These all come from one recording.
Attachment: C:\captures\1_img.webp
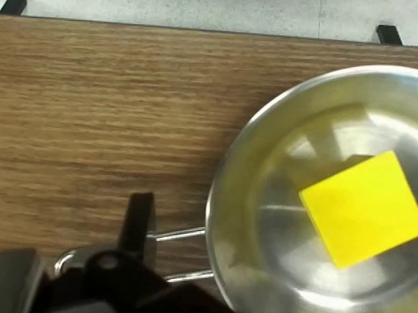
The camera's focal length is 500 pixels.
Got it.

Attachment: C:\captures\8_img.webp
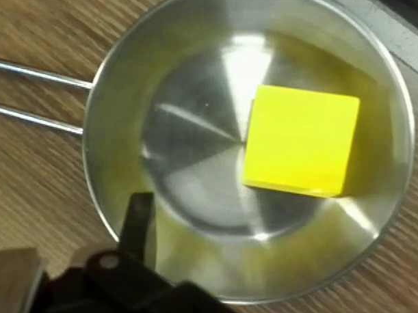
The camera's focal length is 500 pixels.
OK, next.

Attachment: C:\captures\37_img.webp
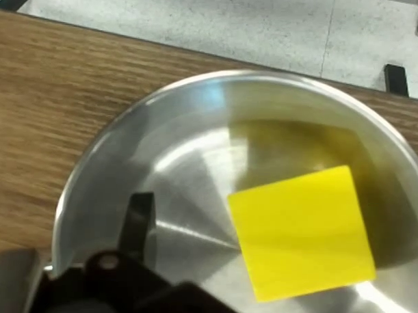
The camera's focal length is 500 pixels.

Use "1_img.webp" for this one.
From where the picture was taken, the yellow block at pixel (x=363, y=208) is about 211 mm away.
